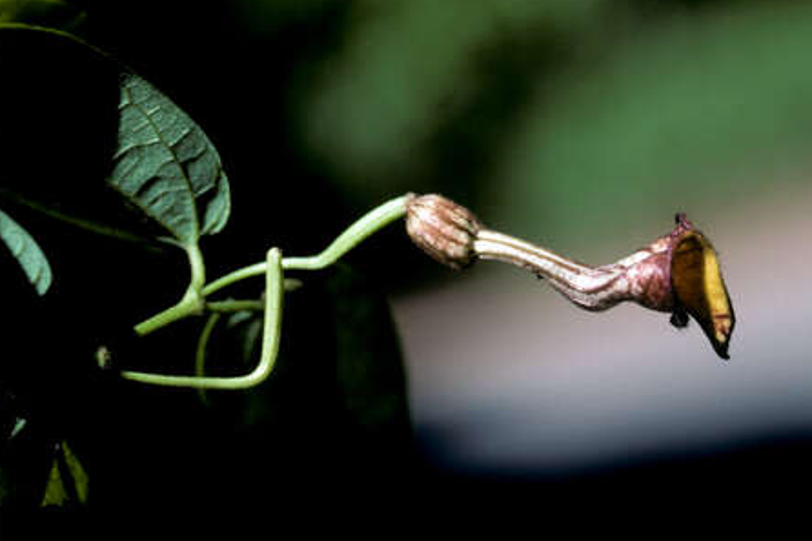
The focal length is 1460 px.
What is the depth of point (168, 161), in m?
0.19
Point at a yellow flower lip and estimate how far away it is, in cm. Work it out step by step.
Position in the image: (700, 285)
Endpoints: (676, 215), (725, 357)
Span in pixels = sqrt((725 - 676)**2 + (357 - 215)**2) = 150 px
True span ~ 1.7 cm
Depth = focal length * true span / span in pixels = 1460 * 1.7 / 150 = 16.5 cm
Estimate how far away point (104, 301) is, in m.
0.19
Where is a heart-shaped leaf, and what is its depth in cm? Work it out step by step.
Position in the image: (168, 164)
Endpoints: (122, 77), (206, 234)
Span in pixels = sqrt((206 - 122)**2 + (234 - 77)**2) = 178 px
True span ~ 2.3 cm
Depth = focal length * true span / span in pixels = 1460 * 2.3 / 178 = 18.9 cm
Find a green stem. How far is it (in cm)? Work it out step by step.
Position in the image: (326, 254)
Endpoints: (204, 296), (405, 212)
Span in pixels = sqrt((405 - 204)**2 + (296 - 212)**2) = 218 px
True span ~ 2.6 cm
Depth = focal length * true span / span in pixels = 1460 * 2.6 / 218 = 17.4 cm
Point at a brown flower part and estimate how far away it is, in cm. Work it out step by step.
Position in the image: (592, 286)
Endpoints: (406, 224), (730, 305)
Span in pixels = sqrt((730 - 406)**2 + (305 - 224)**2) = 334 px
True span ~ 3.9 cm
Depth = focal length * true span / span in pixels = 1460 * 3.9 / 334 = 17.0 cm
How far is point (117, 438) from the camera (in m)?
0.19
